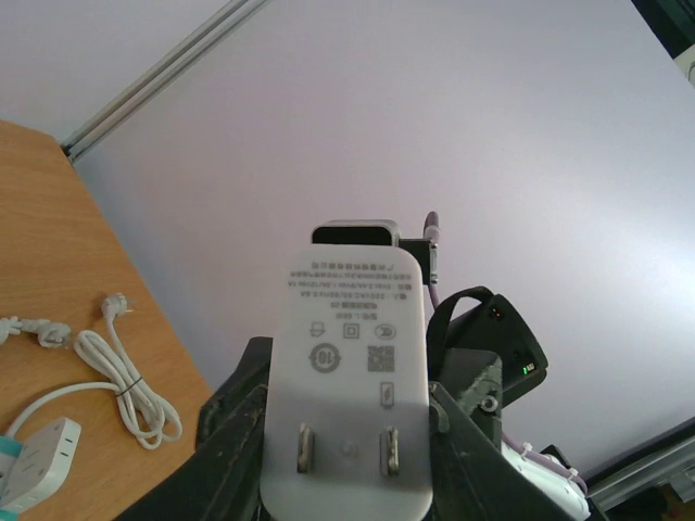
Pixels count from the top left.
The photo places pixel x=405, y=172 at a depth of 723 millimetres.
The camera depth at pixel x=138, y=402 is 534 millimetres.
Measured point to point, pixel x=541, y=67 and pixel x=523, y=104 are 65 millimetres apart.
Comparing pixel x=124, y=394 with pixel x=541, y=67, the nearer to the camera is pixel x=124, y=394.
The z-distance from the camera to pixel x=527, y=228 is 697 millimetres.
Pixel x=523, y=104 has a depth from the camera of 695 millimetres.
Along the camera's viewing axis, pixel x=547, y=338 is 695 millimetres out.
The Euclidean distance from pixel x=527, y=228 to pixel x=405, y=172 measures 221 millimetres.
